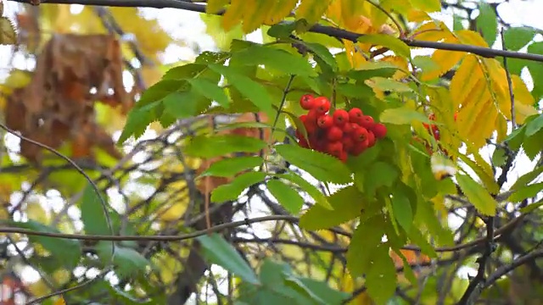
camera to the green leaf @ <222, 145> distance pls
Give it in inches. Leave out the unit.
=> 25.8
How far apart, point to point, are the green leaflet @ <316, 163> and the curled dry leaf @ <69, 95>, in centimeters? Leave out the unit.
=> 42.4
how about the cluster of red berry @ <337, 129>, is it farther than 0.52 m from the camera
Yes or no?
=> Yes
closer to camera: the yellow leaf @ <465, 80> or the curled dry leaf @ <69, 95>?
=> yellow leaf
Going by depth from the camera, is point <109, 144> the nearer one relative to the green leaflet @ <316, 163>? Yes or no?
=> No
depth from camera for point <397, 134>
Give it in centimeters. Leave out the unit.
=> 68.7
